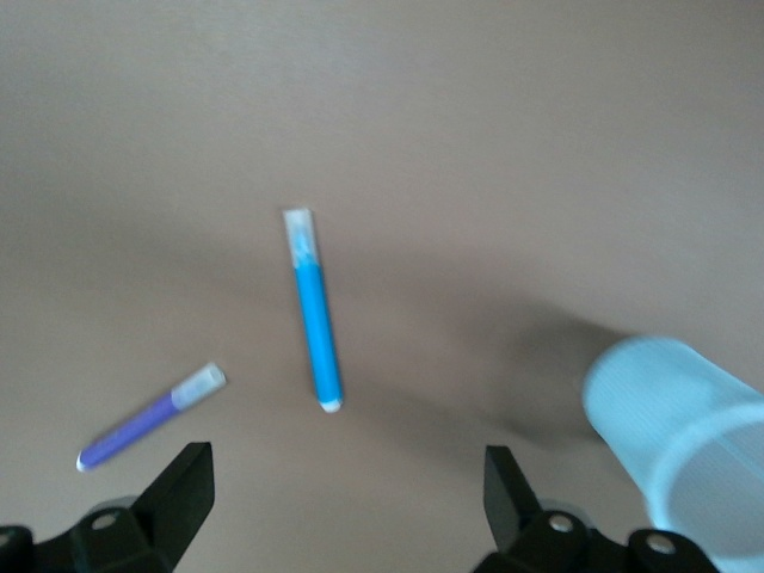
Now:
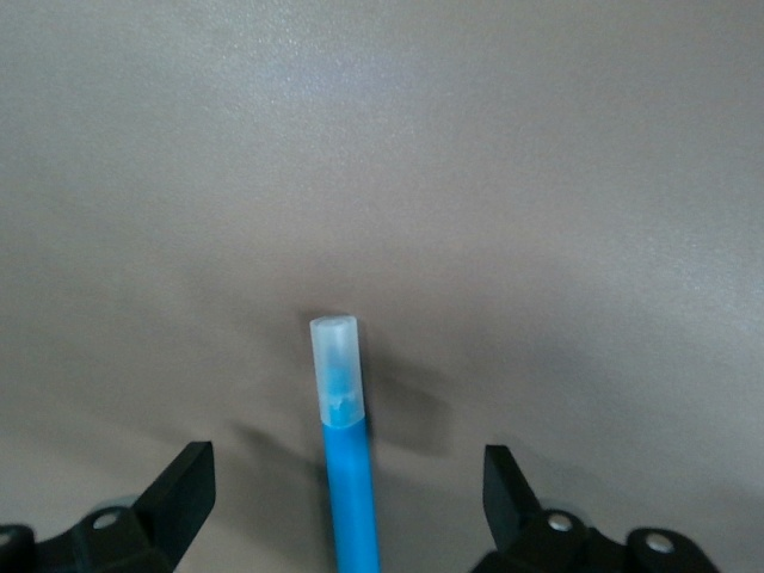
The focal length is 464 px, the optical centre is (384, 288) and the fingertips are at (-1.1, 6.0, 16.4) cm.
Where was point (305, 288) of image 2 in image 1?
[278, 186]
